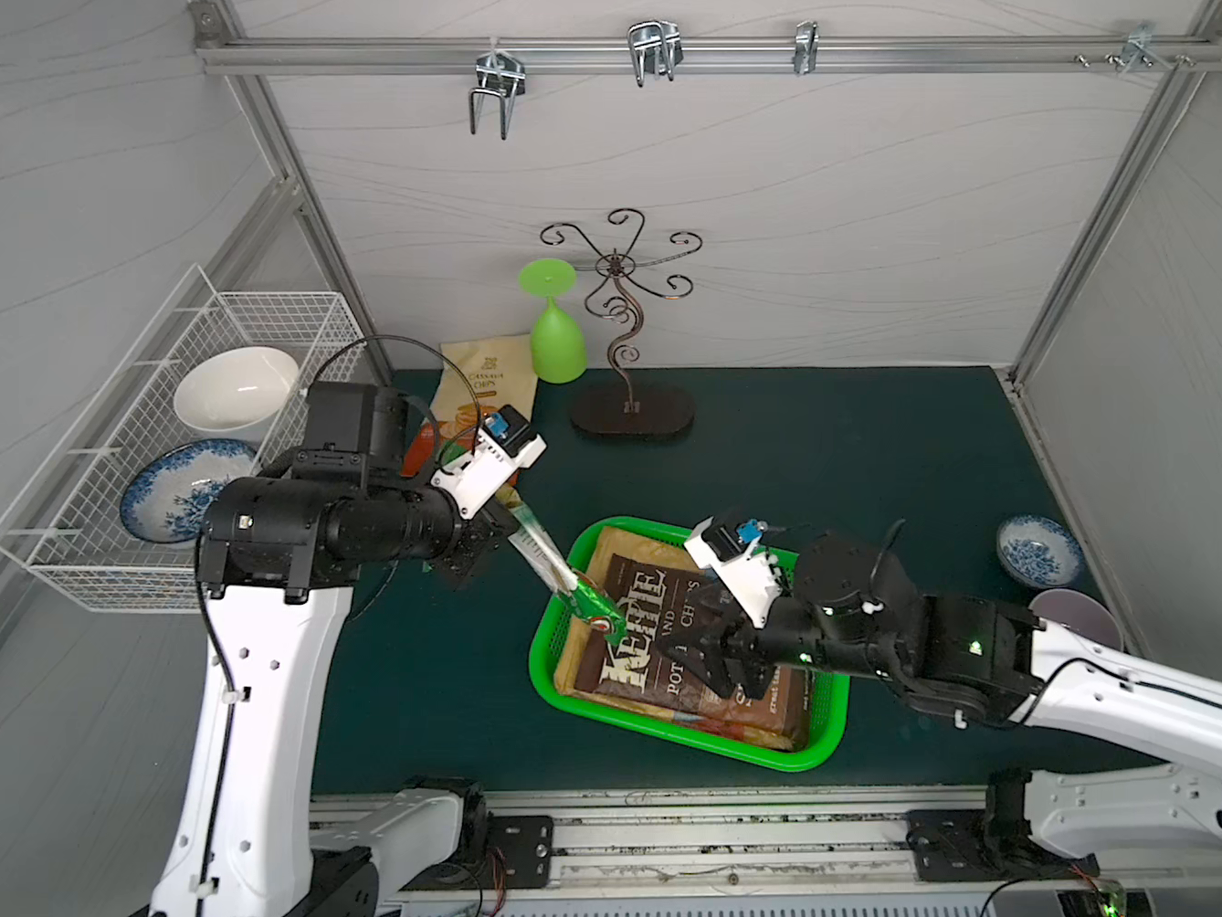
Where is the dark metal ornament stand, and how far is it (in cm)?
(627, 409), 116.7 cm
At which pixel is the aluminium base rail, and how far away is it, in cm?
(831, 868), 74.2 cm
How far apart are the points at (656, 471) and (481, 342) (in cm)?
39.9
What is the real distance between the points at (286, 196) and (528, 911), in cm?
94.2
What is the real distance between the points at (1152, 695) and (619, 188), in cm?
85.7
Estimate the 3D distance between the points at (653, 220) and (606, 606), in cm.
62.9
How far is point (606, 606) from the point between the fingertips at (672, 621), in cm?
6.3
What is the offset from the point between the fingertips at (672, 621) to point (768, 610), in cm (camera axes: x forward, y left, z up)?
-7.2, -8.0, 2.9
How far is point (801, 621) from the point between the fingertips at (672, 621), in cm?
14.0
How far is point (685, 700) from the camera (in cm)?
77.0
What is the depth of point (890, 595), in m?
0.452
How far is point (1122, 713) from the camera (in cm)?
43.5
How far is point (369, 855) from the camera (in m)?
0.468
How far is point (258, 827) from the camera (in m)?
0.357
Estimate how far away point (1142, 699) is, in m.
0.438
